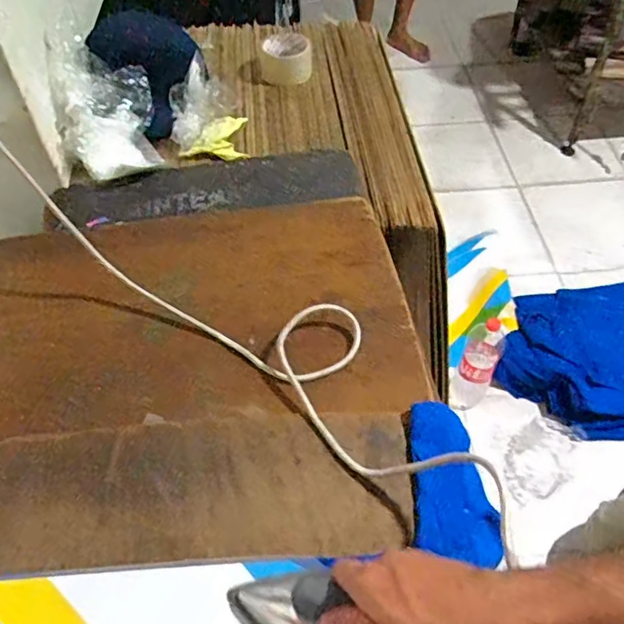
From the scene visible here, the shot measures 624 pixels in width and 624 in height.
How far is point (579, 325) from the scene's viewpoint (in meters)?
1.593

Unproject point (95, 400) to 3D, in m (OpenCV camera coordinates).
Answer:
(-0.238, 0.097, 0.632)

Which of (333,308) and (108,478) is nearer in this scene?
(108,478)

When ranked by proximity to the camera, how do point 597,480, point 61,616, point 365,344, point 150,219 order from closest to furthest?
point 61,616 → point 365,344 → point 150,219 → point 597,480

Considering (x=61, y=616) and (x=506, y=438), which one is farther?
(x=506, y=438)

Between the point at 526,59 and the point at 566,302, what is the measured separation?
4.054 ft

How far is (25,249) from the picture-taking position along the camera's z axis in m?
0.759

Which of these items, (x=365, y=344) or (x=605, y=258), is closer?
(x=365, y=344)

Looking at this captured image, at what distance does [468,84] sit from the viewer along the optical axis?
240.5 cm

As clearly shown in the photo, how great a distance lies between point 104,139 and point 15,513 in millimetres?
526

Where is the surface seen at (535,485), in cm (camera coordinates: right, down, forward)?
(52.6, 40.9, 135.6)

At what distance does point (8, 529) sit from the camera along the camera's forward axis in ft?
1.818

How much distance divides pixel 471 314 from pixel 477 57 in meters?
1.368

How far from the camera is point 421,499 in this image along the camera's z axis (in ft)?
1.805

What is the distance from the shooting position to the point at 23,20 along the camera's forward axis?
2.503ft

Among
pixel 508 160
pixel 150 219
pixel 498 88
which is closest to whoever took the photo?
pixel 150 219

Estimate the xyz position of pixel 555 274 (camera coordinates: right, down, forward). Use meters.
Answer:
(0.745, -0.113, 1.758)

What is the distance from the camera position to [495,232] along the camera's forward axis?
1867mm

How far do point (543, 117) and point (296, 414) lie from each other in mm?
2015

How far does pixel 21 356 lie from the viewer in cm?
66.9

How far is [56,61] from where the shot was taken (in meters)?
0.807

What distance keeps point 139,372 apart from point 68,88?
44.7 cm

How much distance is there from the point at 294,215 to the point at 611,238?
4.764 ft
